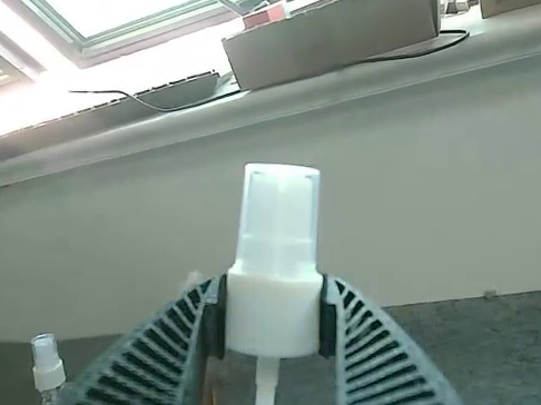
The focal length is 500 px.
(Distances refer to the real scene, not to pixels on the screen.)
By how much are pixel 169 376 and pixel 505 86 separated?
402mm

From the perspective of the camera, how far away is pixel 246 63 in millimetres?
439

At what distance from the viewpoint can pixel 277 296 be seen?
0.12 m

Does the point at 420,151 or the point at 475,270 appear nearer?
the point at 420,151

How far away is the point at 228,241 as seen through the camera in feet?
1.81

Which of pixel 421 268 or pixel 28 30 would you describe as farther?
pixel 28 30

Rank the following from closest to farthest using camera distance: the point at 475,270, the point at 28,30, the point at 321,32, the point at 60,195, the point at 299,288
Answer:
the point at 299,288, the point at 321,32, the point at 475,270, the point at 60,195, the point at 28,30

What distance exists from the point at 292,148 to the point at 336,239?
4.26 inches

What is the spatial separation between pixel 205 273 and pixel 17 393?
27.7cm

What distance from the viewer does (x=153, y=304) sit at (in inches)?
24.60

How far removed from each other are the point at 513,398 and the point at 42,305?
0.57 meters

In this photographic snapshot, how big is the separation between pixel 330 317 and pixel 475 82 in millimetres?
361

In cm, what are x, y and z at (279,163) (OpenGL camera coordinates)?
(0.9, 3.9, -49.3)

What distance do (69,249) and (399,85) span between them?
0.43 m

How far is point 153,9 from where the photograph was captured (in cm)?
91.7

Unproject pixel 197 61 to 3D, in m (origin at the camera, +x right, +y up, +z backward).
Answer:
(-0.135, 0.261, -0.930)

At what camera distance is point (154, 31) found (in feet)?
3.04

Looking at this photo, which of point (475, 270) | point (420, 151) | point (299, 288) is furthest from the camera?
point (475, 270)

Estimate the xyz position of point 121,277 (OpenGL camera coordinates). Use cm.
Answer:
(-18.1, -9.1, -61.7)

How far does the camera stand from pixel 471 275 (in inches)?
19.51

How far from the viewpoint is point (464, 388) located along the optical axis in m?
0.41

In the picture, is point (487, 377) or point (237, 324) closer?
point (237, 324)

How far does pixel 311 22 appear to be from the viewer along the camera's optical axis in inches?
15.88
